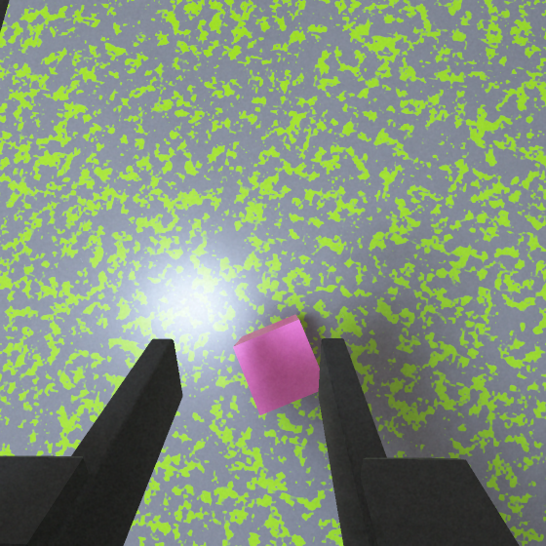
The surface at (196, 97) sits 8in from the camera.
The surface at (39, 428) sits 8in from the camera.
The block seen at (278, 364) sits 6in from the camera.
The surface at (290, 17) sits 8in from the camera.
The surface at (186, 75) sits 8in from the camera.
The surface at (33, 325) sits 8in from the camera.
